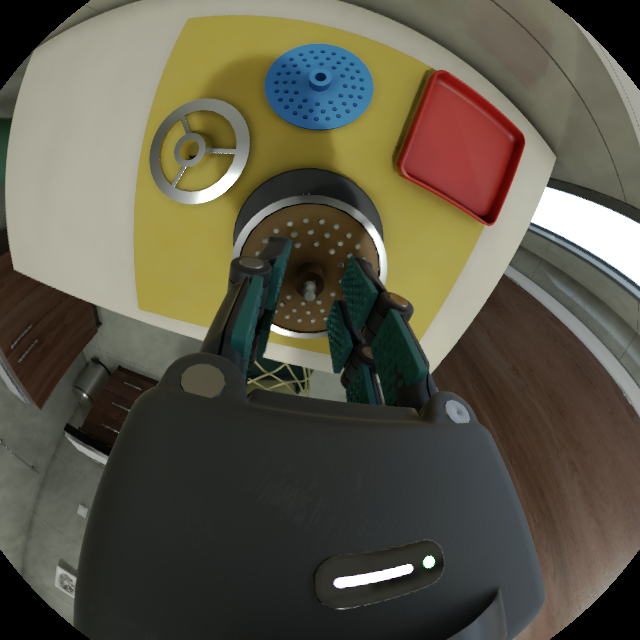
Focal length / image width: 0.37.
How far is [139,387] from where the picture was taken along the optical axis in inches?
55.33

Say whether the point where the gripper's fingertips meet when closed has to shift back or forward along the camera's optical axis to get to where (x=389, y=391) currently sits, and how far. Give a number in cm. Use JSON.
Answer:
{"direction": "back", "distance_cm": 5.6}

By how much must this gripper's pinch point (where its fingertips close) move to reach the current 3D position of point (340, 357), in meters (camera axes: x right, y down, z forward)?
(0.015, 0.030, -0.012)

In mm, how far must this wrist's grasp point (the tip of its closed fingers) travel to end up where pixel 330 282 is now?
37

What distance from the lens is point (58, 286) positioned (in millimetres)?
218

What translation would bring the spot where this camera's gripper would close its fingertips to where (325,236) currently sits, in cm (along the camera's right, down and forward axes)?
(0.8, -4.0, 1.2)

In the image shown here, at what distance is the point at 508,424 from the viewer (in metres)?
0.766

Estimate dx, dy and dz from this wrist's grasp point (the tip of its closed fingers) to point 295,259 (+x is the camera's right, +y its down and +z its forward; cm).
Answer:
(-1.1, -2.8, 2.1)

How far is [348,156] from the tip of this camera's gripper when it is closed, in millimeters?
145

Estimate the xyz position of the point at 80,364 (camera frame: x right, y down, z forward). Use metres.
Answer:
(-2.168, 0.403, 1.334)

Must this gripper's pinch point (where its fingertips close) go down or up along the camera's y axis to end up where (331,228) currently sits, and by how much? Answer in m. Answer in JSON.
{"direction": "up", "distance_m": 0.045}

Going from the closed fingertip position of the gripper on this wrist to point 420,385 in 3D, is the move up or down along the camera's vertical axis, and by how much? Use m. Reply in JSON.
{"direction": "down", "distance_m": 0.030}

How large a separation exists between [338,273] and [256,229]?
0.061 m

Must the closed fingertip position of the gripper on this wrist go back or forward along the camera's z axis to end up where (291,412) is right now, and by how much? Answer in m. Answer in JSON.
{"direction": "back", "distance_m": 0.090}

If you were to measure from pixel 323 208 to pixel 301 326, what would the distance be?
0.290ft

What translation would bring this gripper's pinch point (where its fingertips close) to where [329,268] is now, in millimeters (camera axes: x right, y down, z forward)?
(11, -23, 26)

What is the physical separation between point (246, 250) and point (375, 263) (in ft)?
0.281

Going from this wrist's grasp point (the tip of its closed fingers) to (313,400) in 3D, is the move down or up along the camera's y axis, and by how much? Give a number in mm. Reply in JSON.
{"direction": "down", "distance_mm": 27}

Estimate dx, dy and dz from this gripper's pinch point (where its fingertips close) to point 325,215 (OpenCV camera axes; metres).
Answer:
(0.008, -0.052, 0.006)

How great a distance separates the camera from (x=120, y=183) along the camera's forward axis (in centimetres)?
16.5
